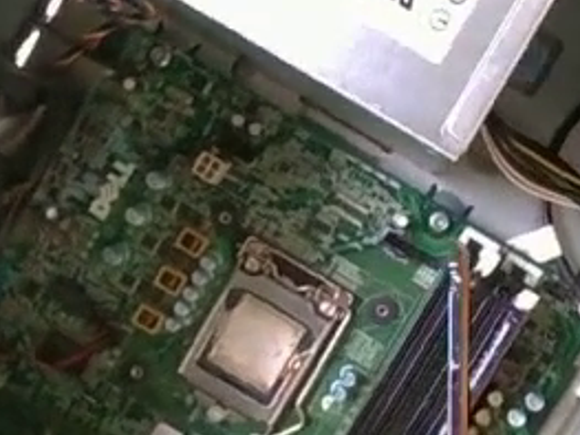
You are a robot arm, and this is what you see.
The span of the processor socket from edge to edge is 50 mm.
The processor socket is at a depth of 358 mm.
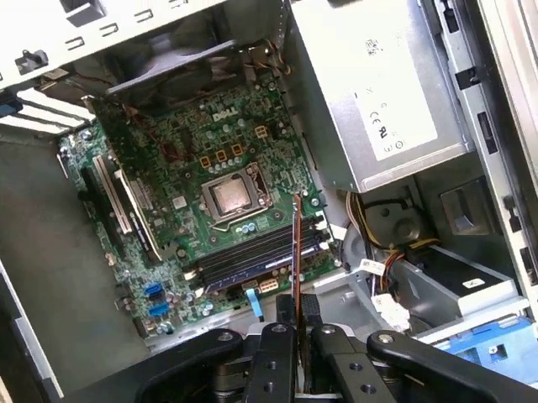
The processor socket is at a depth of 357 mm.
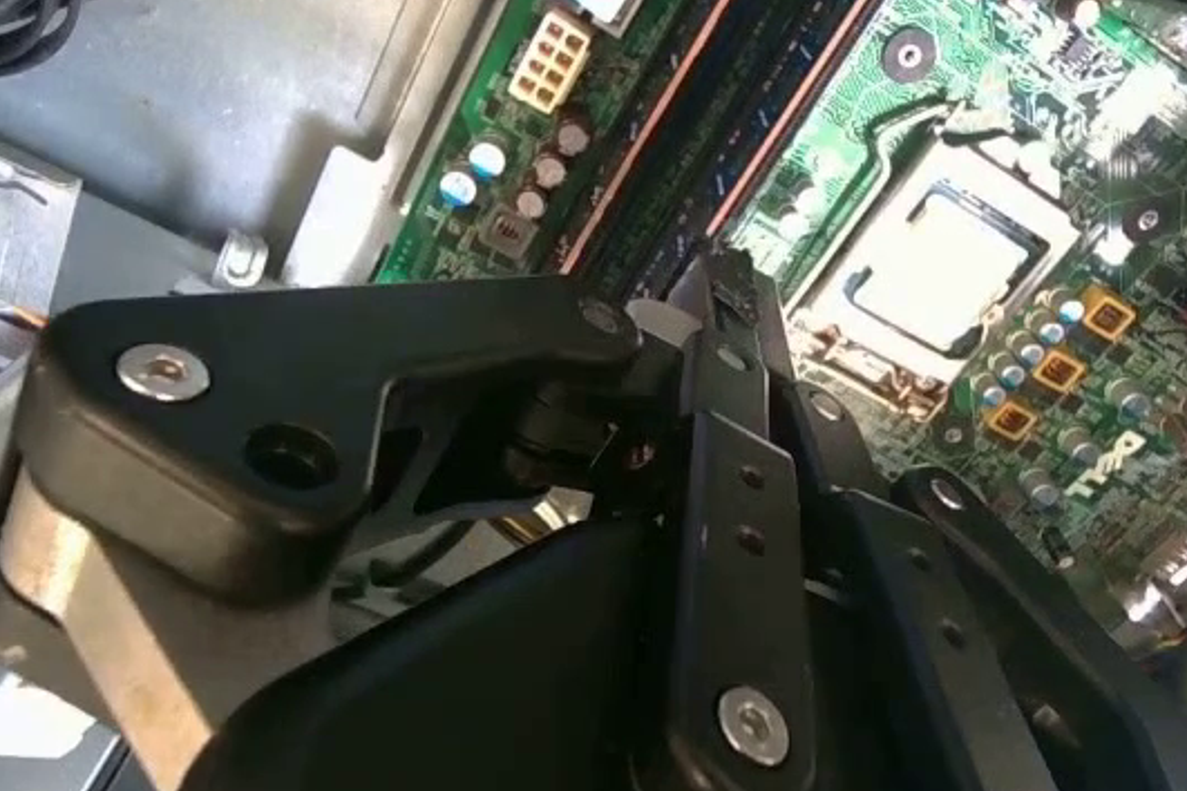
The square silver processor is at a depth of 212 mm.
